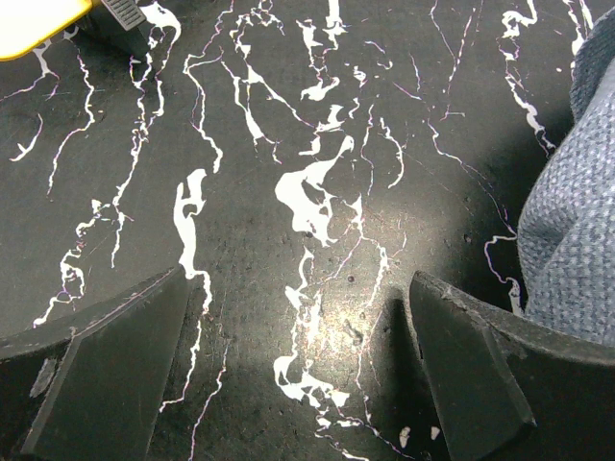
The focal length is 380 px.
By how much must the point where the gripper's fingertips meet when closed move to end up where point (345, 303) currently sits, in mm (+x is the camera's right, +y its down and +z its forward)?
(20, 10, 7)

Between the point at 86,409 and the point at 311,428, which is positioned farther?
the point at 311,428

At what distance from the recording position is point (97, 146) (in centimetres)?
17.7

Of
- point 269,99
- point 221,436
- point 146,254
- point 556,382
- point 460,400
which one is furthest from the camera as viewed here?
point 269,99

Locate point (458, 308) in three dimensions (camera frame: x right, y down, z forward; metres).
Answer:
(0.044, 0.021, 0.104)

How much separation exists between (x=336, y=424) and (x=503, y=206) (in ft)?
0.400

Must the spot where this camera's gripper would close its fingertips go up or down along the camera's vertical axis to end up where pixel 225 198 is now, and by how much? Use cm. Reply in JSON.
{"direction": "up", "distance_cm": 3.5}

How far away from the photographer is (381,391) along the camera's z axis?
0.144m

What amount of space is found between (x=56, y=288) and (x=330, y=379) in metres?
0.117

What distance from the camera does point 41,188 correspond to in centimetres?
16.8

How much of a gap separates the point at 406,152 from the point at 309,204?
0.056 meters

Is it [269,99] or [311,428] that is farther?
[269,99]

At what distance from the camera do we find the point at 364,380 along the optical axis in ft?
0.476

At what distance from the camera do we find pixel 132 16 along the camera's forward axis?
17.2 centimetres

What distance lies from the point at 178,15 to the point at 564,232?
0.216 metres

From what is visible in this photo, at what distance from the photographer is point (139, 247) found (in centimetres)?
16.0

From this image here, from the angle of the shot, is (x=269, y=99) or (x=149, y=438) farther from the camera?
(x=269, y=99)

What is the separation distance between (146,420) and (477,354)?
9.6cm

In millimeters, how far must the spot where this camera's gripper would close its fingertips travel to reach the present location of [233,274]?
28

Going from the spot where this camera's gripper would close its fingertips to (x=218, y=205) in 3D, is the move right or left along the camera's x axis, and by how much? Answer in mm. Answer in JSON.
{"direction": "left", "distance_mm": 35}

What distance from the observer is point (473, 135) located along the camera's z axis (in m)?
0.189

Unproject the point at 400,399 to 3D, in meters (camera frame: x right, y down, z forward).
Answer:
(0.038, 0.064, 0.143)

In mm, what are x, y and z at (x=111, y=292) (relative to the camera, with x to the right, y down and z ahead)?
(-77, 24, 153)

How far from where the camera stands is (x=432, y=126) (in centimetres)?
19.0

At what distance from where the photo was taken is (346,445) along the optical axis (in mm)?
137

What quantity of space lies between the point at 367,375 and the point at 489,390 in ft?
0.215

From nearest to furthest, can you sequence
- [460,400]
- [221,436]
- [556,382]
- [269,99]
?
[556,382], [460,400], [221,436], [269,99]
